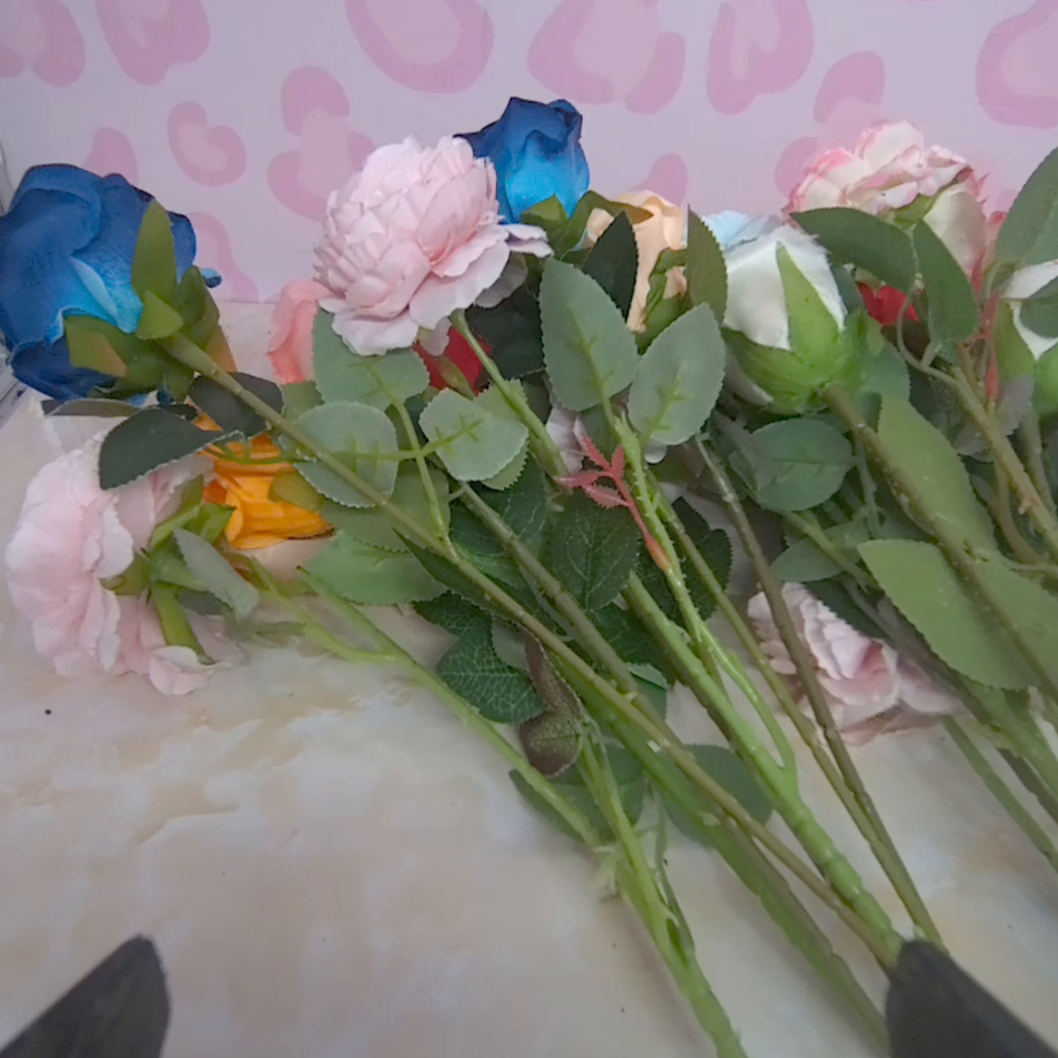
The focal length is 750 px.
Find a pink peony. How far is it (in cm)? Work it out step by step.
Position in the image: (892, 171)
Edge pixels: (789, 205), (939, 146)
Apparent size = √((939 − 789)² + (205 − 146)²) = 161 px
True size ≈ 5.9 cm
Depth = focal length × true size / apparent size = 750 × 5.9 / 161 = 27.5 cm
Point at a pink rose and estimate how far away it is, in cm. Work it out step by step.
Position in the image: (417, 244)
Edge pixels: (327, 293), (496, 177)
Apparent size = √((496 − 327)² + (293 − 177)²) = 205 px
True size ≈ 6.3 cm
Depth = focal length × true size / apparent size = 750 × 6.3 / 205 = 23.0 cm
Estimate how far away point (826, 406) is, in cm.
24.4
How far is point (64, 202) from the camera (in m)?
0.211
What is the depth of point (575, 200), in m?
0.270
